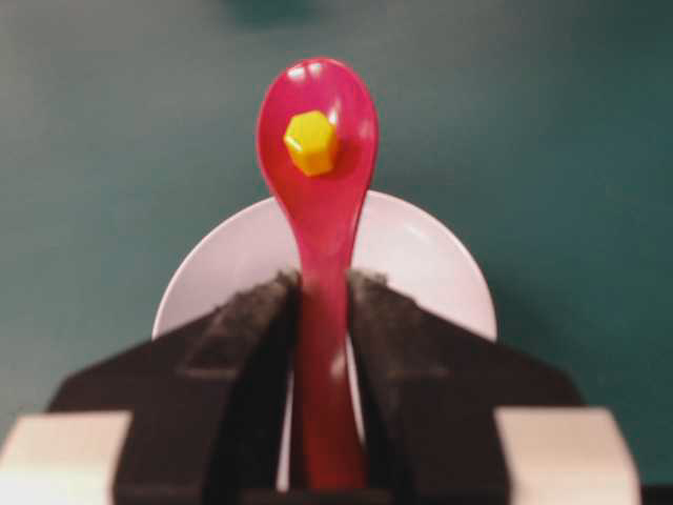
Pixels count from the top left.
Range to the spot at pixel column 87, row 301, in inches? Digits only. 15.9
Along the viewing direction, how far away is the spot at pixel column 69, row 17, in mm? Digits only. 550
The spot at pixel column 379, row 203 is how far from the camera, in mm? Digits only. 344
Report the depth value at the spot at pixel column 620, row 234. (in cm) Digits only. 38.6
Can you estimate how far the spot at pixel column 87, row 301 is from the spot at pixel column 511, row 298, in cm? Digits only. 24.4
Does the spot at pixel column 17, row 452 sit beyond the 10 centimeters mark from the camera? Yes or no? No.
